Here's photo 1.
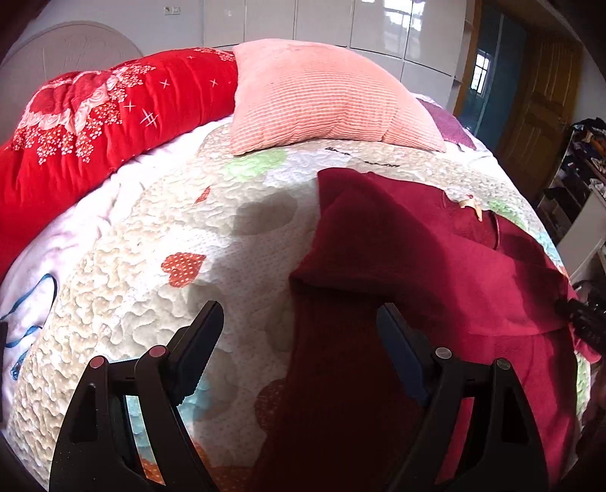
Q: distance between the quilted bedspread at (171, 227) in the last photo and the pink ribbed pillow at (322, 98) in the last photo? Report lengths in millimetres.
274 mm
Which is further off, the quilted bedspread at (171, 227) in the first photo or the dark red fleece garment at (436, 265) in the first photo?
the quilted bedspread
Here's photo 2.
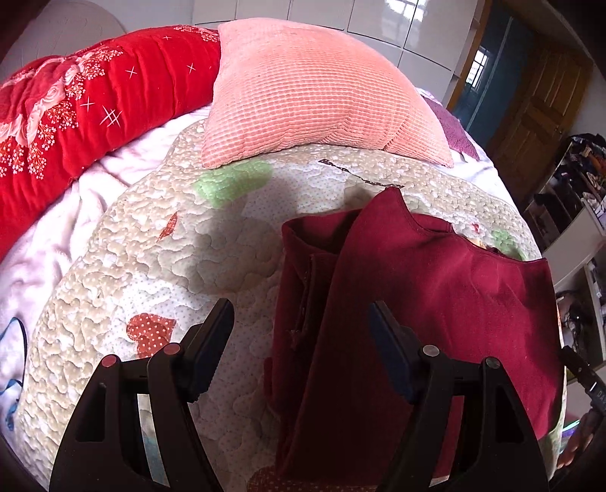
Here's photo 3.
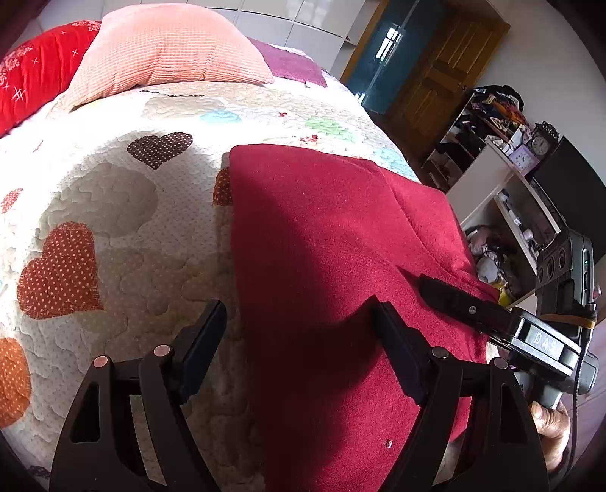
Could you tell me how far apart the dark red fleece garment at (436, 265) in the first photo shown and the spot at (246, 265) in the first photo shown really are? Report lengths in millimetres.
169 mm
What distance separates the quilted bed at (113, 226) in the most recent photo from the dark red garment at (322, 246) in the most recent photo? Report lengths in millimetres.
162 mm
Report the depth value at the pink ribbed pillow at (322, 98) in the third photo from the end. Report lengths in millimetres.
296 mm
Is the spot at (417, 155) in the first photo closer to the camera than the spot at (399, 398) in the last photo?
nope
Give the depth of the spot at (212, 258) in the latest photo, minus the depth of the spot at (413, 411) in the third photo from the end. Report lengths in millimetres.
48 mm
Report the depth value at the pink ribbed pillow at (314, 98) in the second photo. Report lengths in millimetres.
233 mm
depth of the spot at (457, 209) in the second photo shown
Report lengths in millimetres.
303 mm
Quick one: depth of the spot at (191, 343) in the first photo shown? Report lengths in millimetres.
78 mm
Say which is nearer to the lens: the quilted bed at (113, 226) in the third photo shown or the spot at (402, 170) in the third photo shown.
the quilted bed at (113, 226) in the third photo shown
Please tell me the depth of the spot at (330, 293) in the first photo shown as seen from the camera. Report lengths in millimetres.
172 mm
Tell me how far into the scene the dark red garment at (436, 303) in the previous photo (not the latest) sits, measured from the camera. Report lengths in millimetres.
174 mm
